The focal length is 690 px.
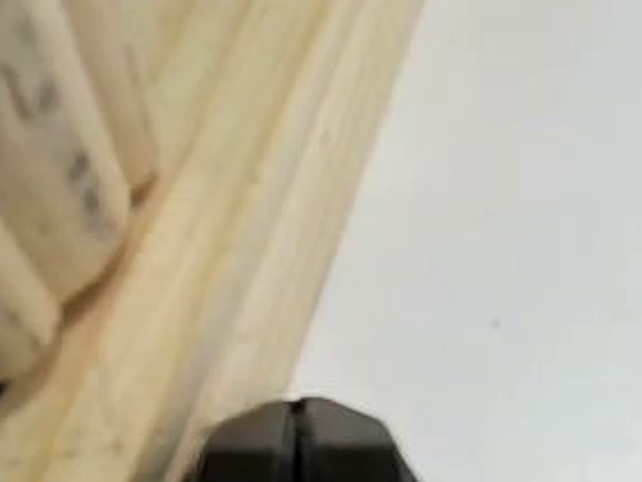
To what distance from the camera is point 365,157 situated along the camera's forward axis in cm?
14.1

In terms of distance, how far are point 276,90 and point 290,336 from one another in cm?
3.9

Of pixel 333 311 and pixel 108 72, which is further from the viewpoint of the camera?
pixel 333 311

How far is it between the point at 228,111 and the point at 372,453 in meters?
0.06

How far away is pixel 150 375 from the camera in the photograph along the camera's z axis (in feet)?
0.28

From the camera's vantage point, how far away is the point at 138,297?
0.308 ft

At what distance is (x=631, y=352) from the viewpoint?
0.11 meters

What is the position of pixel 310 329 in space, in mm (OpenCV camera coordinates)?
(-2, 15, 118)

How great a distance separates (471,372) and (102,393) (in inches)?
2.22

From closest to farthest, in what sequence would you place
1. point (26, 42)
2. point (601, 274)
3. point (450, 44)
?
point (26, 42), point (601, 274), point (450, 44)

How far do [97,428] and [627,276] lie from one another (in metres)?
0.09

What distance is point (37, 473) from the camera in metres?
0.08

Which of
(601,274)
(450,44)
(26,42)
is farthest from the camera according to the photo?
(450,44)

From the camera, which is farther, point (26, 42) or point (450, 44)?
point (450, 44)

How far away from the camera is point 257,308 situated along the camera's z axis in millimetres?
101

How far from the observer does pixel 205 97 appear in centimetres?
12.1

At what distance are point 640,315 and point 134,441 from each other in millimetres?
79

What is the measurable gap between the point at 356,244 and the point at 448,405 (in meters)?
0.04

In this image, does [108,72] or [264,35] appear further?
[264,35]

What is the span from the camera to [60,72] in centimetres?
7.6

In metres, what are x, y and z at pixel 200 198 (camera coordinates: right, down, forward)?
(-0.018, -0.006, 0.105)

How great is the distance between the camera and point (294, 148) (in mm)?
112

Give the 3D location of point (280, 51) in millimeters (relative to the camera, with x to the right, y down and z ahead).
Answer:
(-7, -30, 125)
